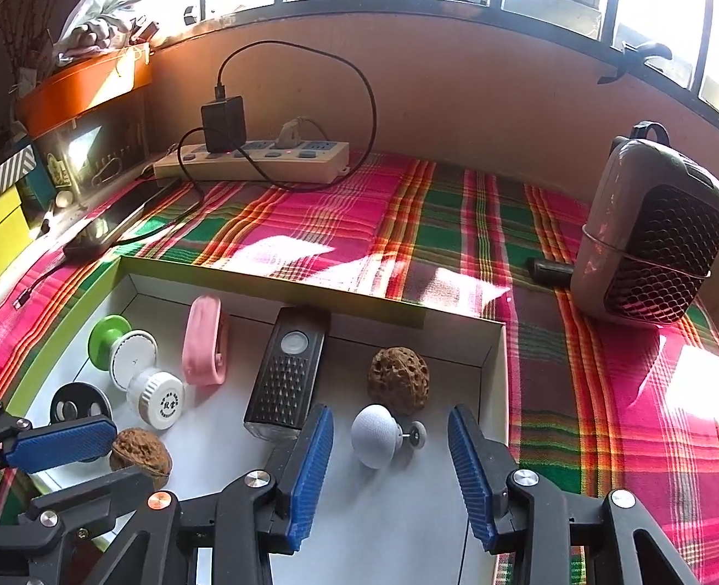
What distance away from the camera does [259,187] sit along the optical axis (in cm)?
33.9

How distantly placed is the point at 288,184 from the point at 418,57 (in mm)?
220

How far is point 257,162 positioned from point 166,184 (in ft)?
0.408

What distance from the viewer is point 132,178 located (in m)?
0.428

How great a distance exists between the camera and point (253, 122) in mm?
439

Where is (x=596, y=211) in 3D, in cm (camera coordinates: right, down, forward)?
(14.8, -5.6, 17.2)

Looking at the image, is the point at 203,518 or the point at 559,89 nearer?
the point at 203,518

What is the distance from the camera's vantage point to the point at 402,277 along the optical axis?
0.730ft

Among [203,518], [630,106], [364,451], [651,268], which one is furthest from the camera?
[630,106]

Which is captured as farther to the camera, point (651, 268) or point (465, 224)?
point (465, 224)

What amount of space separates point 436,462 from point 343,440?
0.043m

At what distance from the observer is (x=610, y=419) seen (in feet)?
0.466

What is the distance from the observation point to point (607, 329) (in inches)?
7.65

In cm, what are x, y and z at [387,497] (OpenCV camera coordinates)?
(1.0, 8.4, 12.0)

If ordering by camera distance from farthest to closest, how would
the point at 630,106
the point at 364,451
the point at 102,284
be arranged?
the point at 630,106, the point at 102,284, the point at 364,451

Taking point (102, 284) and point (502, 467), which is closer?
point (502, 467)

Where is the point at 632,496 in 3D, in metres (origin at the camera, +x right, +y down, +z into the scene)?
(0.067, 0.049, 0.051)

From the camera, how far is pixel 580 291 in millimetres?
195

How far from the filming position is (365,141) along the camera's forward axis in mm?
420

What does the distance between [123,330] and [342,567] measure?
168 millimetres

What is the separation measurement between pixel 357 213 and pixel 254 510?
25.7 centimetres

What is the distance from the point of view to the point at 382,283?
0.219m

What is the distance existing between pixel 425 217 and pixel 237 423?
0.228 meters
